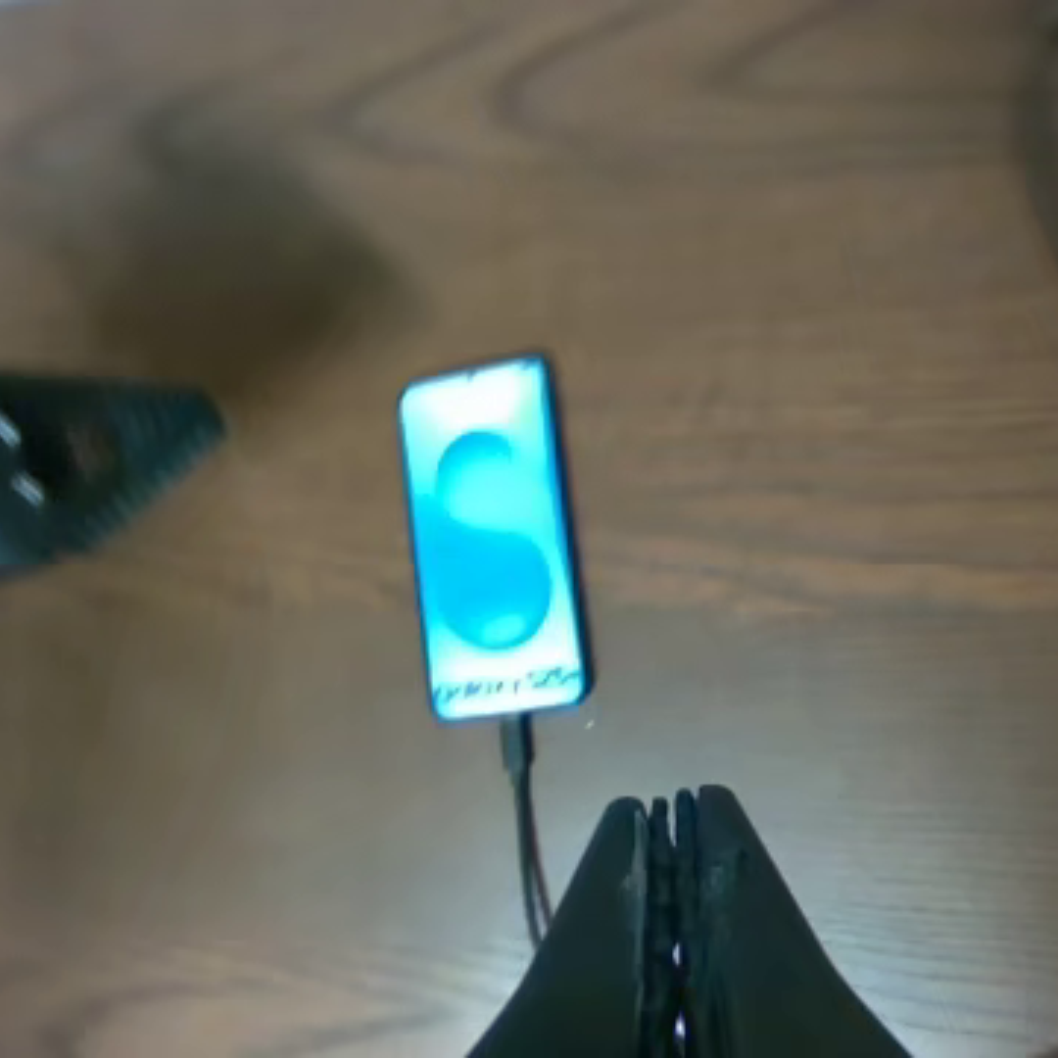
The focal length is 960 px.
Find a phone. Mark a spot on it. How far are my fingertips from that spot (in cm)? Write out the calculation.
Where the fingertips would meet: at (638, 874), depth ≈ 9.5 cm
Phone: at (489, 518), depth ≈ 43.5 cm
Forward = object depth - fingertip depth = 43.5 - 9.5 = 34.0 cm
Right of the fingertips ≈ -6.8 cm
Down from the fingertips ≈ -3.7 cm
Straight-line distance = √(forward² + right² + down²) = √(34.0² + (-6.8)² + (-3.7)²) = 34.9 cm
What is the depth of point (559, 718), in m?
0.426
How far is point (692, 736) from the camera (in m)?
0.412
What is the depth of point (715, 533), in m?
0.419
